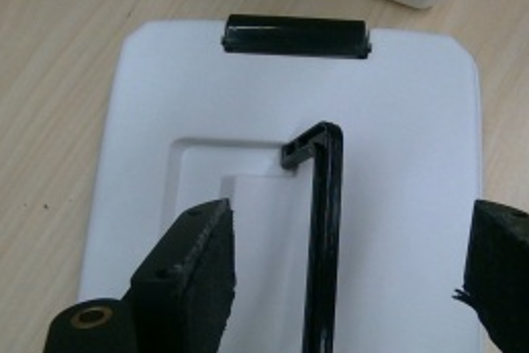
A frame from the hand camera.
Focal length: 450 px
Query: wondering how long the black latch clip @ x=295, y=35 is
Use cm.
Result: ~6.7 cm
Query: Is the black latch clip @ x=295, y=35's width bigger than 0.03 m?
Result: nope
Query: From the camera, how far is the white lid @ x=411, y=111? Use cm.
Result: ~20.2 cm
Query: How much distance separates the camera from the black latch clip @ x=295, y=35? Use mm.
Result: ~208 mm
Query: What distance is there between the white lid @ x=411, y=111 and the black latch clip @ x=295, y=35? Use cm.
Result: ~6.5 cm
